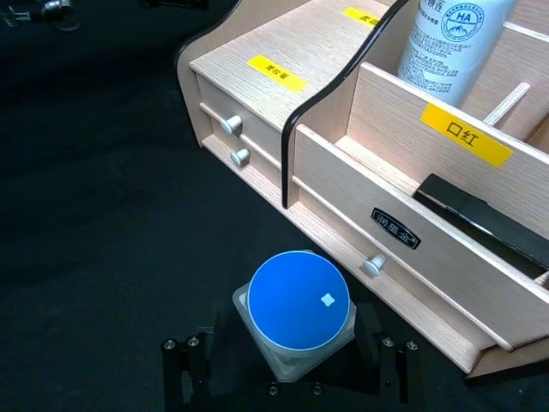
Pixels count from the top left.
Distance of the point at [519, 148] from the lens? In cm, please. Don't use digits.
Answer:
Seventeen centimetres.
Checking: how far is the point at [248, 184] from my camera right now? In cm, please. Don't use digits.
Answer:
Twenty-nine centimetres.
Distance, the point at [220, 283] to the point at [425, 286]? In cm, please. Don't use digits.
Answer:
Fourteen centimetres.
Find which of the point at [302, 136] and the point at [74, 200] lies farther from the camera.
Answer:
The point at [74, 200].
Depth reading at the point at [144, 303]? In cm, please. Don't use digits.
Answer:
Twenty-four centimetres.
